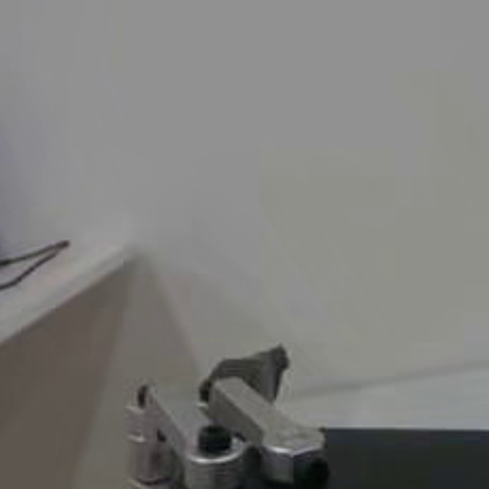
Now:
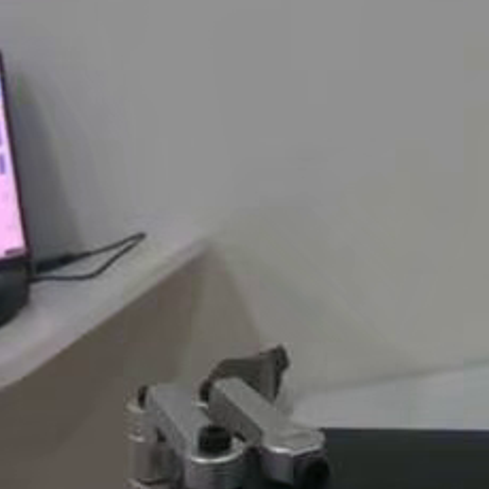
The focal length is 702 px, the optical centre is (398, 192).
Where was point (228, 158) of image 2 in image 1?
[158, 165]
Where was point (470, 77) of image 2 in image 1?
[406, 88]
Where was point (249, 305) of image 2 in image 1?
[178, 316]
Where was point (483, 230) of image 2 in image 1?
[417, 243]
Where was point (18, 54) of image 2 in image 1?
out of view
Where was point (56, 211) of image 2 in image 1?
out of view
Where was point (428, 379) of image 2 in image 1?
[360, 393]
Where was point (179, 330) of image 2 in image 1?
[104, 342]
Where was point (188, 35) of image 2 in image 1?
[117, 37]
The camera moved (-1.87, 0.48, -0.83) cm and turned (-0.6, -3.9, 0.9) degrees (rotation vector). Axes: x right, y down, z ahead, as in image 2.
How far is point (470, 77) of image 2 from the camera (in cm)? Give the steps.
Same point in image 1: (406, 88)
Lens distortion: small
Corrected for the turn = (406, 88) rotated by (0.6, 3.9, -0.9) degrees = (452, 80)
Disparity in x = 452 − 470 = -18 px
Pixels from centre = 452 − 398 = 54 px
Depth = (focal length × move right − pixels from centre × move ahead) / disparity = (702 × (-1.87) − 54 × (-0.83)) / (-18) = (-1312.74 − (-44.82)) / (-18) = -1267.92 / (-18) = 70.4 cm
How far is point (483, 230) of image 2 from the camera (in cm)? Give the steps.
Same point in image 1: (417, 243)
Lens distortion: small
Corrected for the turn = (417, 243) rotated by (0.6, 3.9, -0.9) degrees = (466, 235)
Disparity in x = 466 − 483 = -17 px
Pixels from centre = 466 − 398 = 68 px
Depth = (focal length × move right − pixels from centre × move ahead) / disparity = (702 × (-1.87) − 68 × (-0.83)) / (-17) = (-1312.74 − (-56.44)) / (-17) = -1256.3 / (-17) = 73.9 cm
